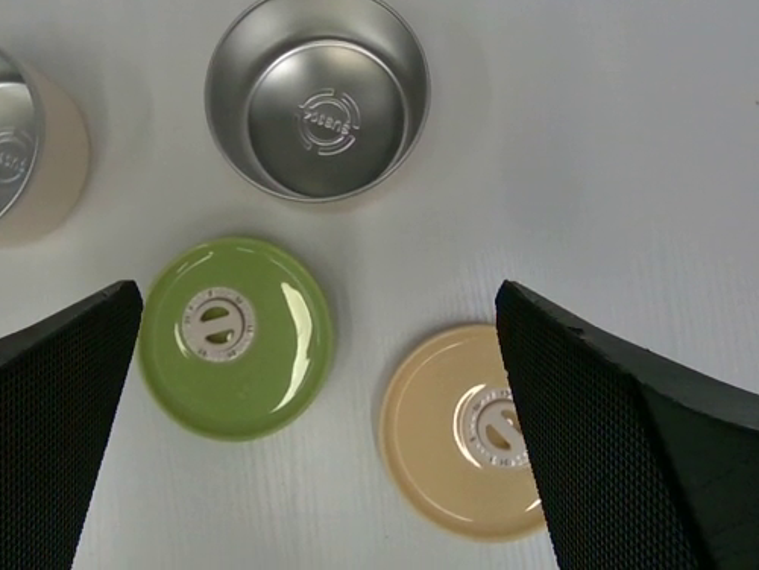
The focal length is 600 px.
After a horizontal flip of the image, would the green lid seen at column 234, row 338 sit on the right side of the tan lid seen at column 454, row 449? -> yes
On a mirror-reversed display of this view, which side of the green lid seen at column 234, row 338 would the tan lid seen at column 454, row 449 show up on, right or left? -> left
